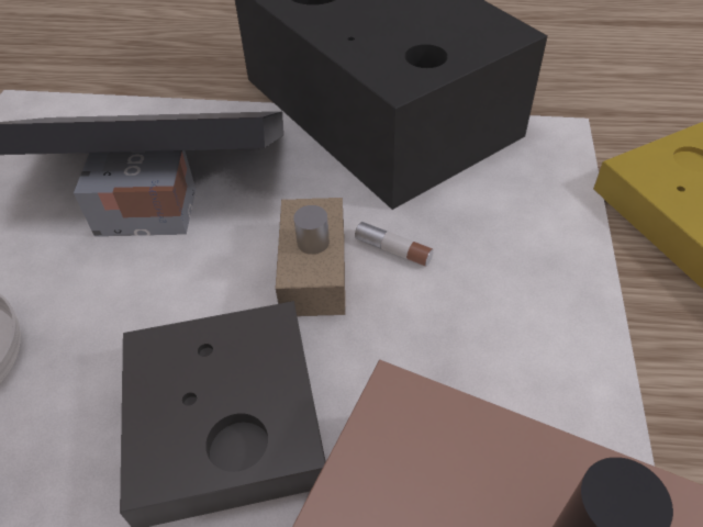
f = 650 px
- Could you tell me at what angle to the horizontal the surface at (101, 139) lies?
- About 55°
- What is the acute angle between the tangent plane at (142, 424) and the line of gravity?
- About 90°
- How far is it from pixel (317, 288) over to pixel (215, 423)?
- About 0.081 m
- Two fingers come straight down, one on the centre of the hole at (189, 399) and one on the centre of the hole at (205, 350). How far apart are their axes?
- About 0.025 m
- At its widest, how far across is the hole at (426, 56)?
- About 0.024 m
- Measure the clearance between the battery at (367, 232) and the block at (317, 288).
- About 0.006 m
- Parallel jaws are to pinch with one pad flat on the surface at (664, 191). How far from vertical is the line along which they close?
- About 0°
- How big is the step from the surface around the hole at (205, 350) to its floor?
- About 0.004 m
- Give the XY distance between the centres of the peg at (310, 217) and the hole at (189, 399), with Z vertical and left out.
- About 0.101 m
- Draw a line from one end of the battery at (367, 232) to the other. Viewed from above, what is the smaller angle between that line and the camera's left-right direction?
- About 29°
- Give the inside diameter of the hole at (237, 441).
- About 0.026 m
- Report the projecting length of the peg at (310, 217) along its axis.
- About 0.019 m
